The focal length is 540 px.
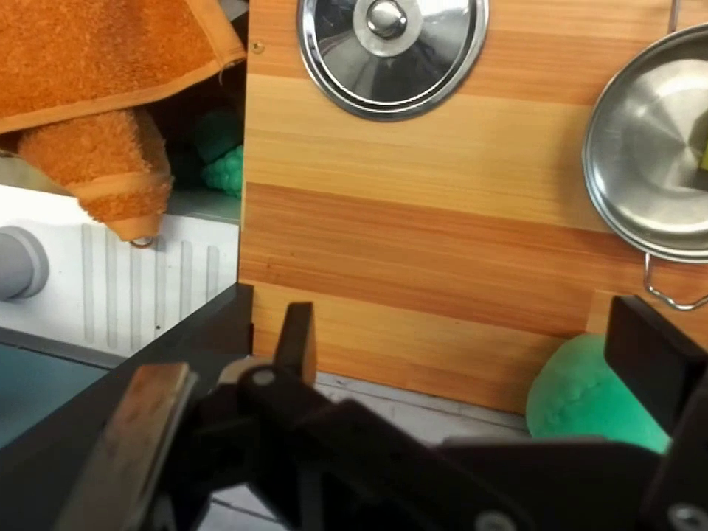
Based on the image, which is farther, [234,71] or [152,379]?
[234,71]

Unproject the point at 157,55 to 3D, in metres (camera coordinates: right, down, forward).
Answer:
(-0.116, -0.124, 0.326)

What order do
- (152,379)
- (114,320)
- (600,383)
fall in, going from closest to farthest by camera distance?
(152,379) → (600,383) → (114,320)

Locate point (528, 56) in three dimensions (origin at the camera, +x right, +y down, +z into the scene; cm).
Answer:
(9.8, -11.8, 30.1)

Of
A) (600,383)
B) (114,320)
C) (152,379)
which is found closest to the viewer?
(152,379)

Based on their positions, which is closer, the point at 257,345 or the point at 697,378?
the point at 697,378

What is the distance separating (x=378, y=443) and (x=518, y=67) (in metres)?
0.274

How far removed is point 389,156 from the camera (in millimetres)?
339

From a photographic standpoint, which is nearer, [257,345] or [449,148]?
[449,148]

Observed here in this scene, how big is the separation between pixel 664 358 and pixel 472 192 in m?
0.214

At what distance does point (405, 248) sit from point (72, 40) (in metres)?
0.226

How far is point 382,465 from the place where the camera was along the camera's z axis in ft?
0.266

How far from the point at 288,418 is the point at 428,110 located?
25.9cm

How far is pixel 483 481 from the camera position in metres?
0.076

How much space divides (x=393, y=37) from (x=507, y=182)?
0.352ft

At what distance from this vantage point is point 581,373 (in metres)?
0.318

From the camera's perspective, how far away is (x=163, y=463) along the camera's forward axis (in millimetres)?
89

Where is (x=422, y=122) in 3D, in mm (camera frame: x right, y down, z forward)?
(42, -87, 327)

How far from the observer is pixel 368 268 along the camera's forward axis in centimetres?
36.6

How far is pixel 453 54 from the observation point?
0.303 m

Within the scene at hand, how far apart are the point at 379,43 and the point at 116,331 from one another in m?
0.259

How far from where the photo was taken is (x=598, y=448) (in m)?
0.092

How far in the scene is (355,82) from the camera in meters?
0.324
